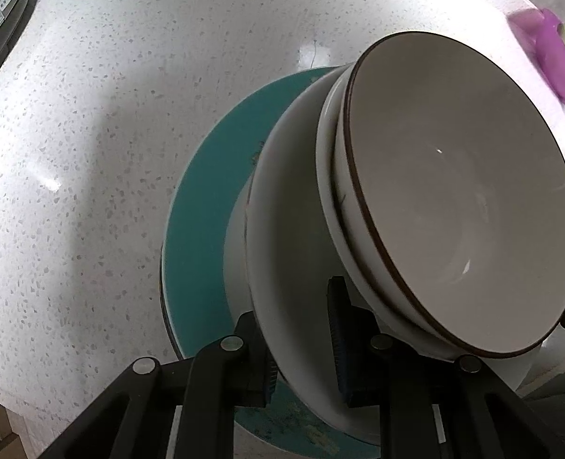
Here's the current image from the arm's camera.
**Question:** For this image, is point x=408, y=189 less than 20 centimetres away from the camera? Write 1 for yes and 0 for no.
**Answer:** 1

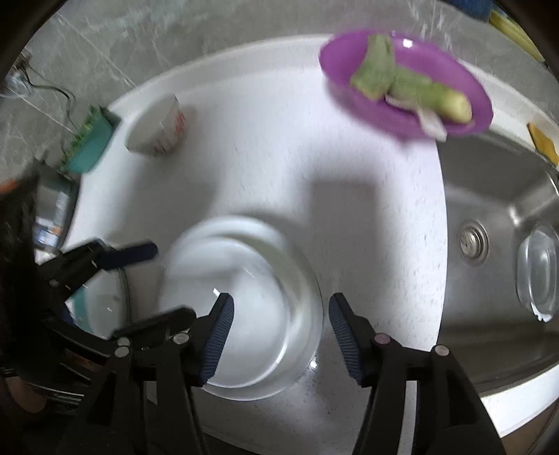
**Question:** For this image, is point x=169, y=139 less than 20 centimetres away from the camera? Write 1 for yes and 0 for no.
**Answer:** 0

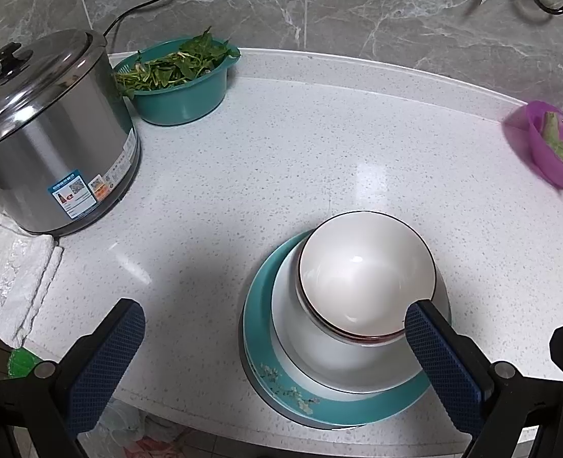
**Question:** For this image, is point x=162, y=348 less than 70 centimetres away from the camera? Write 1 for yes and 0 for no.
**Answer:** 1

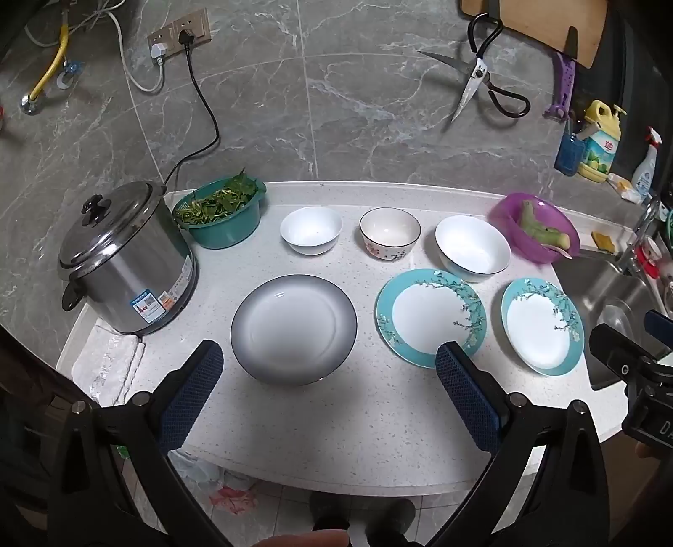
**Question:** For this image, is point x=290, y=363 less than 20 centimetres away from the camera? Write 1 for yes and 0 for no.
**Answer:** 0

